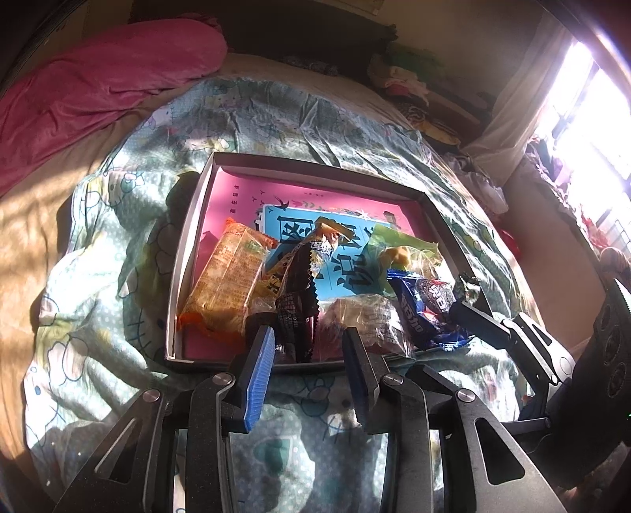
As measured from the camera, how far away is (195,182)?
23.2 cm

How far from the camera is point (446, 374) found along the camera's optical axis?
0.198 metres

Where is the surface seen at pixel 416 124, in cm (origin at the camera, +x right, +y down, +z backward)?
(68.0, -94.4, -125.9)

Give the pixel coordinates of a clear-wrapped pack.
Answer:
(367, 316)

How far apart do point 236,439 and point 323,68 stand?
1818 millimetres

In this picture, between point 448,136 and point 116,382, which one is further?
point 448,136

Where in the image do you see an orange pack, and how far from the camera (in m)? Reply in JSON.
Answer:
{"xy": [225, 284], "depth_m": 0.157}

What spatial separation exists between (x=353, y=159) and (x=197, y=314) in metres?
0.375

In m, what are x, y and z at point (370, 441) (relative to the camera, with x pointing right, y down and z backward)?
(0.045, 0.127, -0.146)

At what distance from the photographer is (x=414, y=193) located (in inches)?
12.82

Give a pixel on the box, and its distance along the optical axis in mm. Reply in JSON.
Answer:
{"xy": [299, 165], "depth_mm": 274}

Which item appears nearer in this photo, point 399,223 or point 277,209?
point 277,209

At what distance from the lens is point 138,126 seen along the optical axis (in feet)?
0.873

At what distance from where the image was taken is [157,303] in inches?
6.06

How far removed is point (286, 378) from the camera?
0.475 feet

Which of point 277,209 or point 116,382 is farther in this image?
point 277,209

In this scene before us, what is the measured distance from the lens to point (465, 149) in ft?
4.410

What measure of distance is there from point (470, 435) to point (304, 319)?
100 millimetres

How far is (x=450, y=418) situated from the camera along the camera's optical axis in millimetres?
60

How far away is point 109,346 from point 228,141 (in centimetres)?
30.5

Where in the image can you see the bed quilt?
(99, 276)
